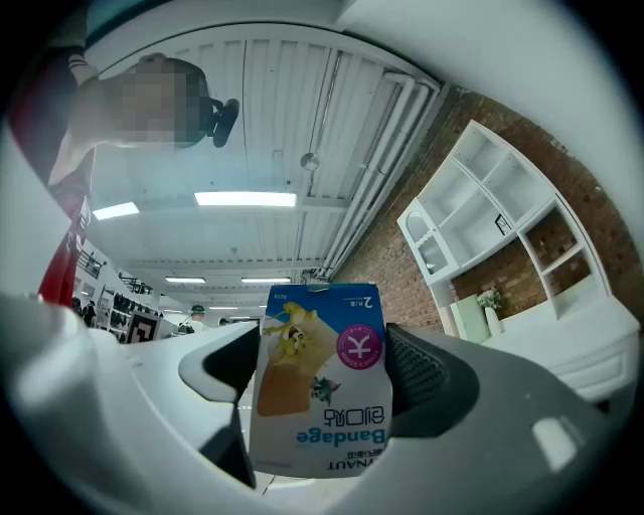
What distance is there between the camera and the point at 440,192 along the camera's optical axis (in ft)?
3.31

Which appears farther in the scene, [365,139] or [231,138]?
[365,139]

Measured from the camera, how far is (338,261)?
315.9cm

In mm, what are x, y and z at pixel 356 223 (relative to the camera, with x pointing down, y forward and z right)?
(-437, 2228, 514)

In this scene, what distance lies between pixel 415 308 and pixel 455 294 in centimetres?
53.1

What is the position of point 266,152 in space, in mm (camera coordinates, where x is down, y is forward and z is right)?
(-1132, 1474, -633)

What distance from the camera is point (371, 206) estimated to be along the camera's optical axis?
199.7 centimetres

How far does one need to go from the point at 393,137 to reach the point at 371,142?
0.37 meters

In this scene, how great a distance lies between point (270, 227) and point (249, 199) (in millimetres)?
1032

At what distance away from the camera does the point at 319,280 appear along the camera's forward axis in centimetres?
407.6

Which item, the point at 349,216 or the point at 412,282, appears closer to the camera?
the point at 412,282

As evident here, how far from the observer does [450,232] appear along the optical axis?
3.019 ft

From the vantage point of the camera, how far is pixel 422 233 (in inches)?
42.14

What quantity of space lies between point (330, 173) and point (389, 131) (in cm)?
92.4

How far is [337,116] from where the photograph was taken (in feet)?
4.11

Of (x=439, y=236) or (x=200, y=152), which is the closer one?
(x=439, y=236)

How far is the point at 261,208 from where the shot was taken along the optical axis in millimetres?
2201

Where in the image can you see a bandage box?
(319, 377)
